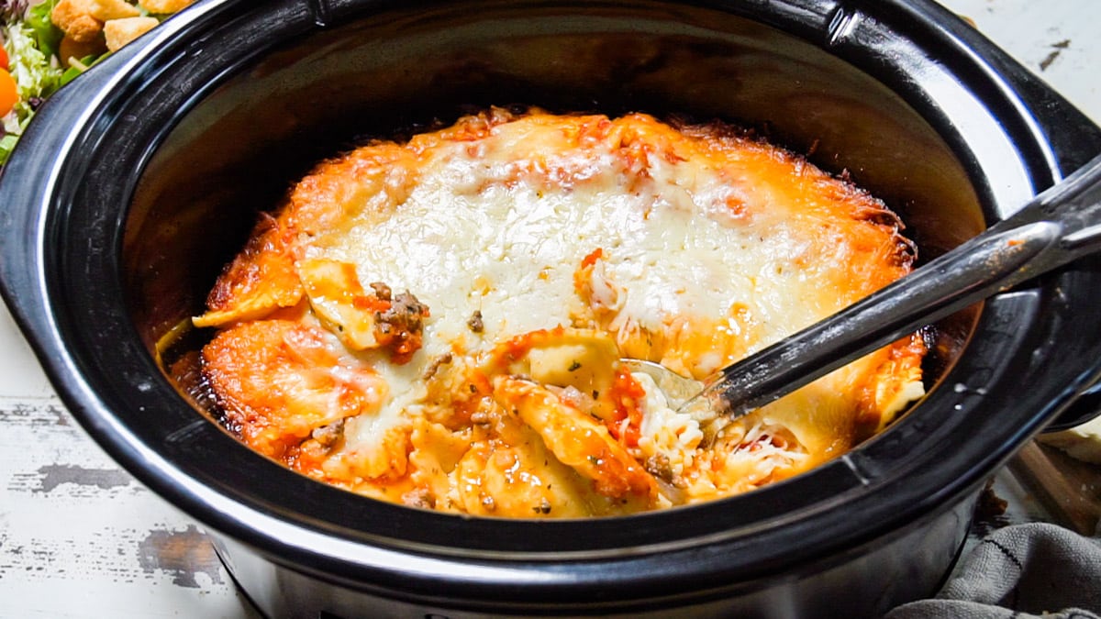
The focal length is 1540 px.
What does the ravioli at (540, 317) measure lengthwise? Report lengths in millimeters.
It comes to about 240 millimeters.

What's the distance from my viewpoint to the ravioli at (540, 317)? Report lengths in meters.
Estimated at 0.525 meters.

